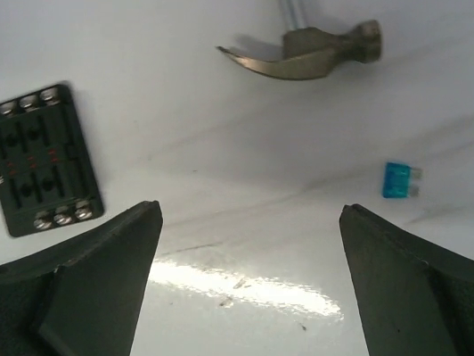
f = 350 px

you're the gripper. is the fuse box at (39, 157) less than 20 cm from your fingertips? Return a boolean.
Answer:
true
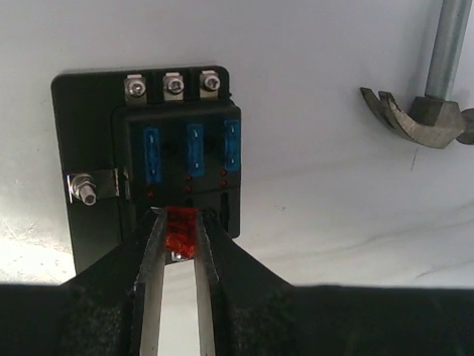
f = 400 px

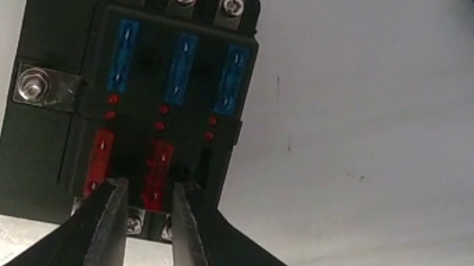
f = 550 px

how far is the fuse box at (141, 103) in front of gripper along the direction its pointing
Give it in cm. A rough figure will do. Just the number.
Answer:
2
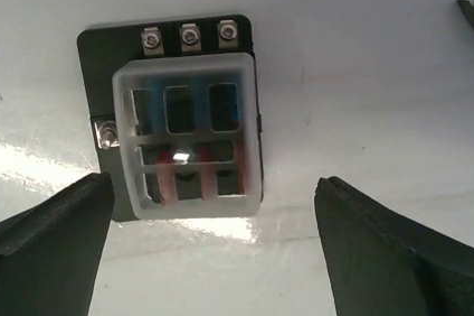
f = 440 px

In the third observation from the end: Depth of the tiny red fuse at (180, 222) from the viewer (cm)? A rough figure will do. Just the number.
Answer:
15
